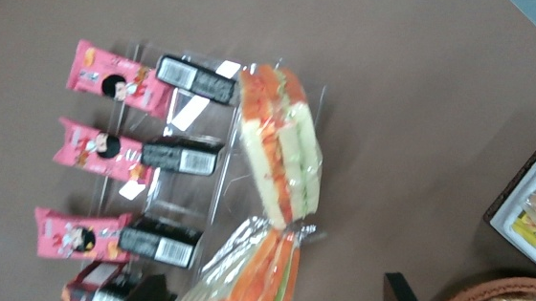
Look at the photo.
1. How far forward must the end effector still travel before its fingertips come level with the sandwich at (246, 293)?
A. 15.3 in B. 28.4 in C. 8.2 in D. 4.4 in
D
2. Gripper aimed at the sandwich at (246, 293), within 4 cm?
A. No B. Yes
A
